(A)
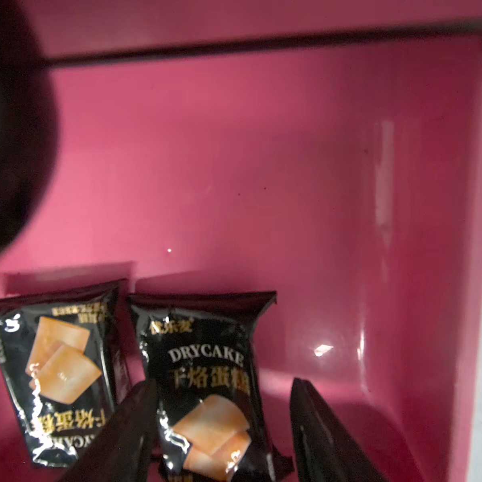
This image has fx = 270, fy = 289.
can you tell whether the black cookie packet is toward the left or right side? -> Left
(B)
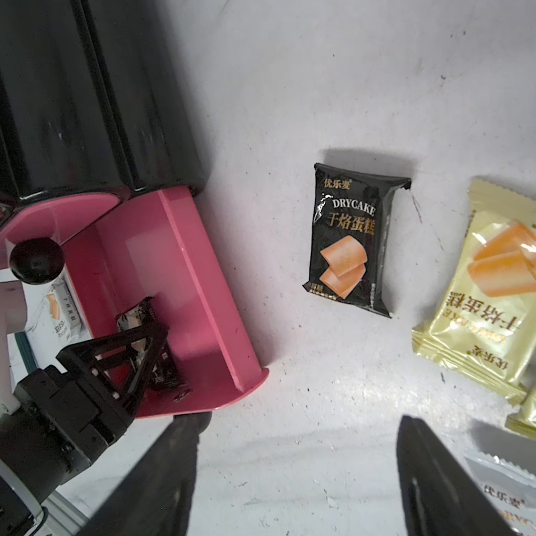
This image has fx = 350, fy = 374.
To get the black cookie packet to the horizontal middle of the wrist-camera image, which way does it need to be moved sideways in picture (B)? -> Left
